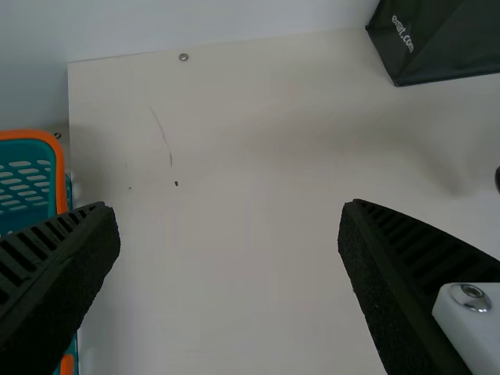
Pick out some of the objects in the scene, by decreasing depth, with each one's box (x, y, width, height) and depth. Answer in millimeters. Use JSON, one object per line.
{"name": "black fabric box", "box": [366, 0, 134, 86], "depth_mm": 423}
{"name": "teal plastic basket", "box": [0, 138, 78, 237], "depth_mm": 401}

